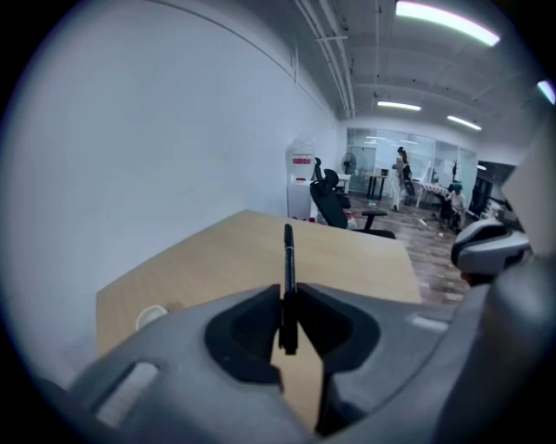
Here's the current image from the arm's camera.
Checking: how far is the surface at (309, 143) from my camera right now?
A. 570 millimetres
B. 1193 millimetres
B
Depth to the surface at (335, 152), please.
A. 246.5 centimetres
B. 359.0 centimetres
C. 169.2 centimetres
B
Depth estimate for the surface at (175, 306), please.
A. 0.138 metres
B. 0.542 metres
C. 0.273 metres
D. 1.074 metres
C
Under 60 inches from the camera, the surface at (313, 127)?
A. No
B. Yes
A
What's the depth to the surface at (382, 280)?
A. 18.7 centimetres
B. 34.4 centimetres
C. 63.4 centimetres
B
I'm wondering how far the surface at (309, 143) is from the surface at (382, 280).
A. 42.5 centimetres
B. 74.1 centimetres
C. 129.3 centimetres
C
